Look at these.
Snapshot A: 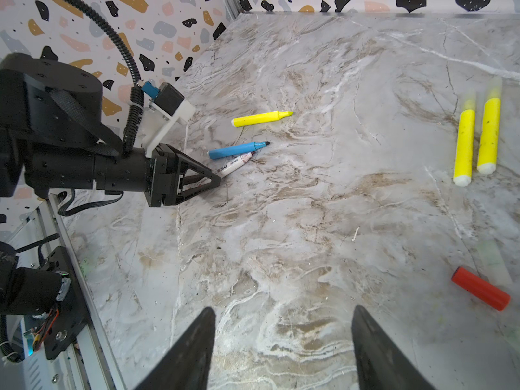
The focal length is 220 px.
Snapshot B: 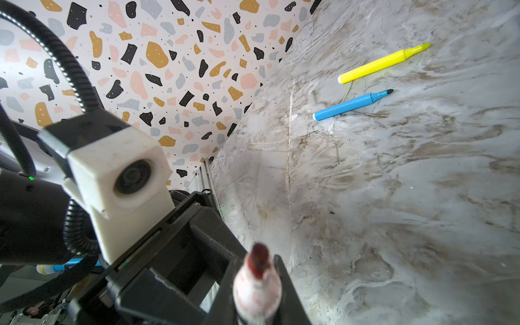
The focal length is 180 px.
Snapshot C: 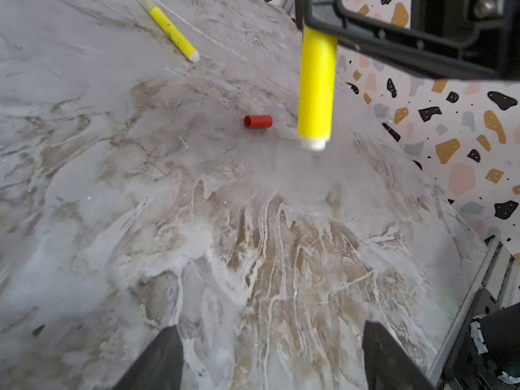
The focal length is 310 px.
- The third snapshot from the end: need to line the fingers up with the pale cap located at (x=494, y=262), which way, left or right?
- right
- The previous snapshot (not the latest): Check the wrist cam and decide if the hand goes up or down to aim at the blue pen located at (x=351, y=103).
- up
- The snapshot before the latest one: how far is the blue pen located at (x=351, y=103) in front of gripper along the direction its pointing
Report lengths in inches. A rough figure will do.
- about 9in
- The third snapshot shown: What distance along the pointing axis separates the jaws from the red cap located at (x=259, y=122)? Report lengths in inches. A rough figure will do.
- about 13in
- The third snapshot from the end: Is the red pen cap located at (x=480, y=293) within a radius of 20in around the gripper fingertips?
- yes
